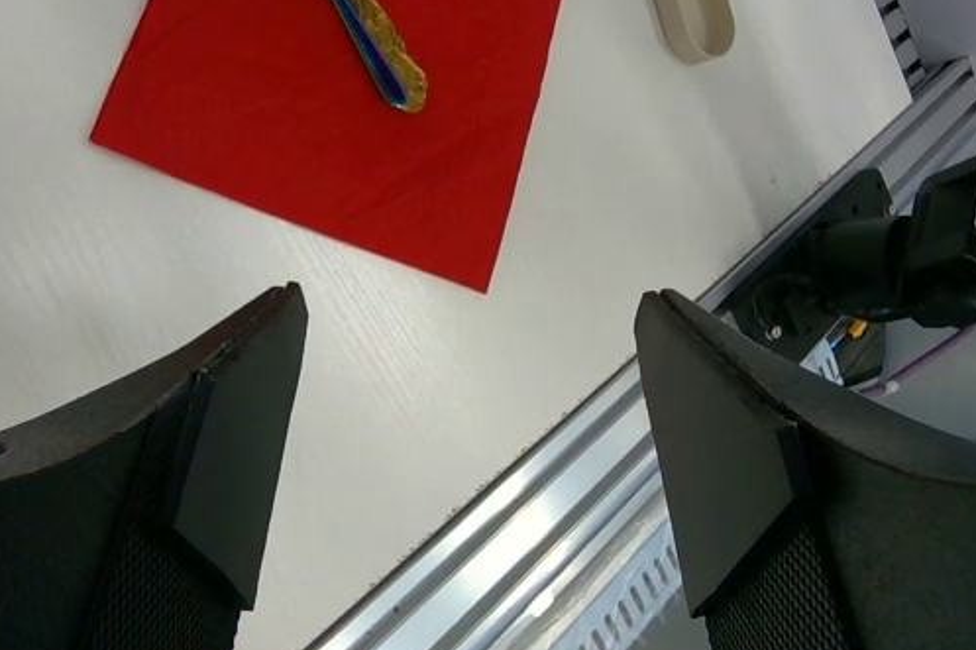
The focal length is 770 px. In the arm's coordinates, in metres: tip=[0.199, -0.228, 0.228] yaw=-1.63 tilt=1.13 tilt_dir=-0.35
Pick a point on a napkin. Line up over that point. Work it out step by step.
Napkin: pixel (242, 95)
Where the gripper would land: (211, 330)
Error right in the image ~ 0.006 m
Error up in the image ~ 0.104 m
Image right, in the arm's axes = (cos(yaw), sin(yaw)) = (cos(-1.63), sin(-1.63)) = (-0.059, -0.998)
Image up, in the arm's axes = (-sin(yaw), cos(yaw)) = (0.998, -0.059)
Move = error right * image right + error up * image up = 0.006 * (-0.059, -0.998) + 0.104 * (0.998, -0.059) = (0.103, -0.012) m
Goal = tip + move = (0.199, -0.228) + (0.103, -0.012) = (0.302, -0.240) m
Length of the move = sqrt(0.103**2 + (-0.012)**2) = 0.104 m
Lined up before the move (within 0.02 m)? 0.104 >= 0.02, so no
